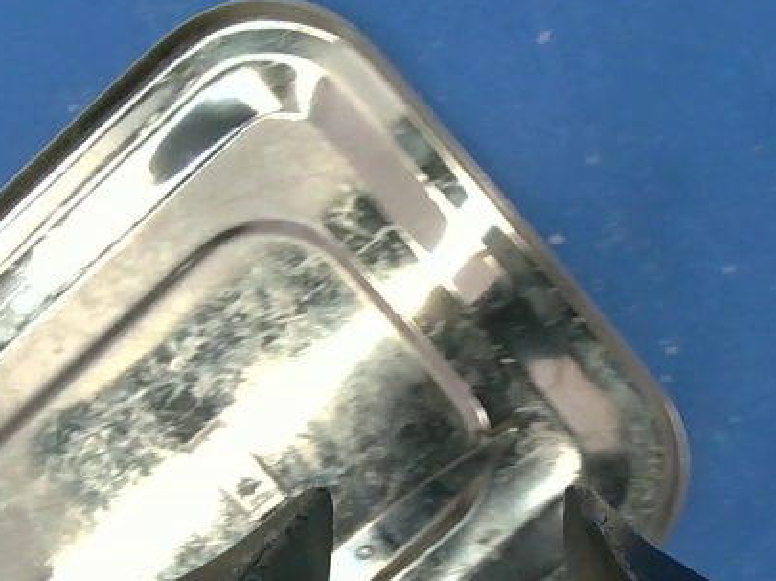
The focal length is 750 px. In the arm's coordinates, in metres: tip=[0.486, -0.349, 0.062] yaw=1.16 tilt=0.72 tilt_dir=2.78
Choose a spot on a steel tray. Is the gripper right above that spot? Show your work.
Steel tray: at (251, 290)
Spot straight below the gripper: (461, 453)
Error right in the image ≈ -0.051 m
Error up in the image ≈ 0.039 m
Image right, in the arm's axes = (cos(yaw), sin(yaw)) = (cos(1.16), sin(1.16)) = (0.399, 0.917)
Image up, in the arm's axes = (-sin(yaw), cos(yaw)) = (-0.917, 0.399)
Move = error right × image right + error up × image up = -0.051 × (0.399, 0.917) + 0.039 × (-0.917, 0.399) = (-0.056, -0.031) m
Goal = tip + move = (0.486, -0.349) + (-0.056, -0.031) = (0.430, -0.380) m
Length of the move = √((-0.056)² + (-0.031)²) = 0.064 m
Lined up (within 0.02 m)? 0.064 ≥ 0.02, so no
